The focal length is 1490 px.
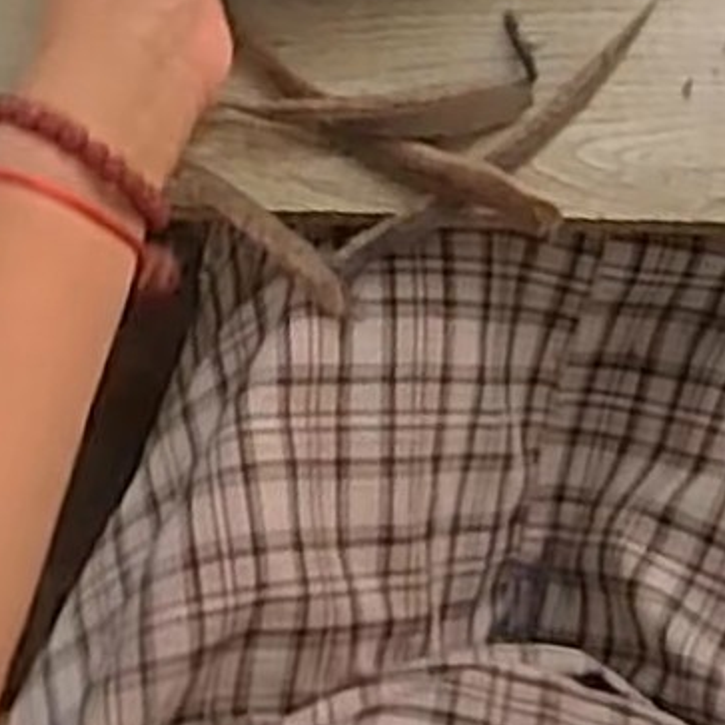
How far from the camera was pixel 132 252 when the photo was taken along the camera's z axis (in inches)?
18.29

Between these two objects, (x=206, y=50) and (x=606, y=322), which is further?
(x=606, y=322)

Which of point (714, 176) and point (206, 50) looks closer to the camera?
point (206, 50)

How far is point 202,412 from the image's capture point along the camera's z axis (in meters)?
0.567

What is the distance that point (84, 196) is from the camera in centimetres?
44.0

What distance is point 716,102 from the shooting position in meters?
0.551

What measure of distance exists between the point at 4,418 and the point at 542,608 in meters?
0.282

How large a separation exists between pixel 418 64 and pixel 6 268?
196 mm

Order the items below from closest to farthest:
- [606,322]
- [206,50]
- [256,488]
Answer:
1. [206,50]
2. [256,488]
3. [606,322]

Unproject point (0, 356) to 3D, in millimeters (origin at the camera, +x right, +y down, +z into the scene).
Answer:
(-101, -2, 425)

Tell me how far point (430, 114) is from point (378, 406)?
10.9 cm

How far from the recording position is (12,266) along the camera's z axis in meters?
0.430

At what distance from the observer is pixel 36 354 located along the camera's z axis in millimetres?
433

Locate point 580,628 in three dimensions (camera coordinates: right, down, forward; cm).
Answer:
(8.9, 10.7, 61.5)

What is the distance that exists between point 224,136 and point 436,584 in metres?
0.188

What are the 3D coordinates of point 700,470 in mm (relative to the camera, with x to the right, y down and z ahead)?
(132, 42, 583)

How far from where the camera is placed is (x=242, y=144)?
21.56 inches

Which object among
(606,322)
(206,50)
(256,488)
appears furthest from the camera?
(606,322)

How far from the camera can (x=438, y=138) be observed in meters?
0.541

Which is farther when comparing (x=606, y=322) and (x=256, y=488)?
(x=606, y=322)

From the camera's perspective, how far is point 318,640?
1.735 feet

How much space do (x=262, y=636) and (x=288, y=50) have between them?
212mm

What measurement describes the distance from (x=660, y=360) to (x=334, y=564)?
173mm
